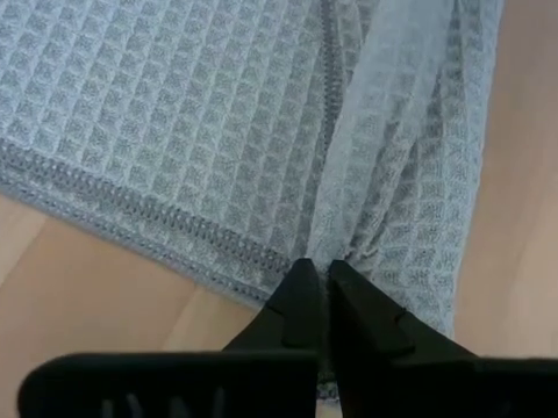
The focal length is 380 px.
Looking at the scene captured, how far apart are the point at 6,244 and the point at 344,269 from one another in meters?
0.093

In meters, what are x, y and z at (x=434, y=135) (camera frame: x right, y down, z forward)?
(0.050, -0.024, 0.119)

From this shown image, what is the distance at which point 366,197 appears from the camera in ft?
0.373

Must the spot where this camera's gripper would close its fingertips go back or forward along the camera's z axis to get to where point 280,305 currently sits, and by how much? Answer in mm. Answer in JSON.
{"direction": "back", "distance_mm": 36}

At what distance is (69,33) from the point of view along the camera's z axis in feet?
0.392

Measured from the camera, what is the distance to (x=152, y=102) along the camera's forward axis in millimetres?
118

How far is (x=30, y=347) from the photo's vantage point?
0.334ft

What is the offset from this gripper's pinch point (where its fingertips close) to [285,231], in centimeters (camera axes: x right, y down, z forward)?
(-1.1, -1.3, 0.5)

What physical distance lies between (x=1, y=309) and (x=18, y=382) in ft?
0.065

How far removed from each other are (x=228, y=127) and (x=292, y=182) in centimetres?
2.6

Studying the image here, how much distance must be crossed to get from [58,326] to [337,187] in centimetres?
8.7

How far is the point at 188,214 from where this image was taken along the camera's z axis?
4.40 inches

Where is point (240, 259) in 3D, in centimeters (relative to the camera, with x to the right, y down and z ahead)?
(-1.1, 1.5, 11.1)

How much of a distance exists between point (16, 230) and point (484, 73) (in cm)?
15.2

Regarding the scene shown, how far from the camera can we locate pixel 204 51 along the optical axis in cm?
12.1

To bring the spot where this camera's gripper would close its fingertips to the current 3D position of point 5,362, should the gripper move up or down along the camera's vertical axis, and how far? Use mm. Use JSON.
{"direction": "down", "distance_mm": 21}

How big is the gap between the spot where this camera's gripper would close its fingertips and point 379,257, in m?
0.017

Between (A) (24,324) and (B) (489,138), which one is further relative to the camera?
(B) (489,138)

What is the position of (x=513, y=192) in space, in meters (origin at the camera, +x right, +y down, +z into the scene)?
(0.082, -0.006, 0.128)

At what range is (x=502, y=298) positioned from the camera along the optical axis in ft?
0.396

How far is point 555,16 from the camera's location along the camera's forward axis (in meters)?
0.144

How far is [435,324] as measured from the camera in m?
0.109

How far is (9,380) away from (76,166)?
0.060m
